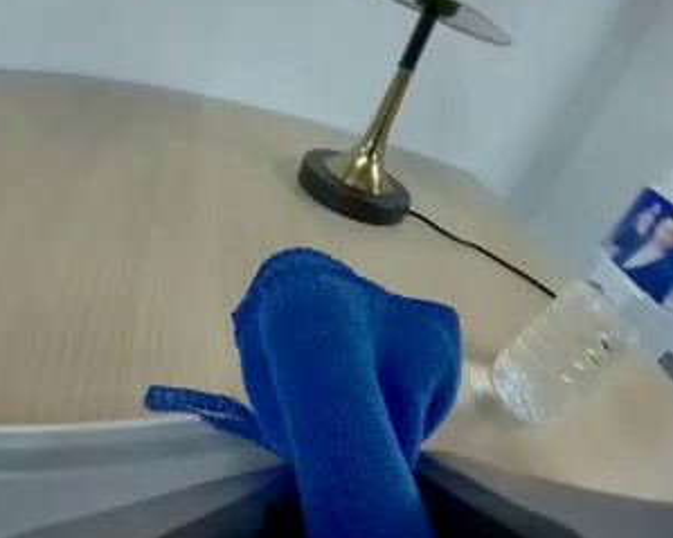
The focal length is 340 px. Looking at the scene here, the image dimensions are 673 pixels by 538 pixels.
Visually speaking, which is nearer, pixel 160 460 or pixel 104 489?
pixel 104 489

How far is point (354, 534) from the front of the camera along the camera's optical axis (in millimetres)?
63

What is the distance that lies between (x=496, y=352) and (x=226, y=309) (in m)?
0.208

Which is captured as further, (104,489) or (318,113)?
(318,113)

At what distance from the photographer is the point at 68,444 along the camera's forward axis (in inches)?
3.55

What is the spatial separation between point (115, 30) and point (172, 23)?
8.3 cm

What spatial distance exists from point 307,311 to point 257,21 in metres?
0.543

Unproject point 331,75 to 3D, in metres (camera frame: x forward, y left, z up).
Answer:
(0.541, 0.010, 0.331)

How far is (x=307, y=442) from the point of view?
0.248 feet

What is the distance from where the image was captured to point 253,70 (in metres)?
0.501

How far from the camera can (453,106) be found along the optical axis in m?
0.643

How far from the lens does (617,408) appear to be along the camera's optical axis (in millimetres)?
254

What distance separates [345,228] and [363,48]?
1.303 feet

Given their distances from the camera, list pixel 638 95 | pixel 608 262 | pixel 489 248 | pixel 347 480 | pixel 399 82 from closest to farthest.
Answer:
1. pixel 347 480
2. pixel 608 262
3. pixel 399 82
4. pixel 489 248
5. pixel 638 95

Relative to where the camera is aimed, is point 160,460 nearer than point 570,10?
Yes

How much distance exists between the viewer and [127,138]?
0.310 m

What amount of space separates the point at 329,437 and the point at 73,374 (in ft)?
0.418

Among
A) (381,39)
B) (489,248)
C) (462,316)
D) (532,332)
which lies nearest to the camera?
(532,332)

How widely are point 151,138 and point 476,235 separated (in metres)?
0.409

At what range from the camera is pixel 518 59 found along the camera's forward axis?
0.604 m

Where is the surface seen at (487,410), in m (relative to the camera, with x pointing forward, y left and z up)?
(0.199, -0.099, -0.093)

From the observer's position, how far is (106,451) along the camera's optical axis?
0.315 ft

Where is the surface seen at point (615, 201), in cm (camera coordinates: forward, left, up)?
(70.4, -70.2, 18.3)
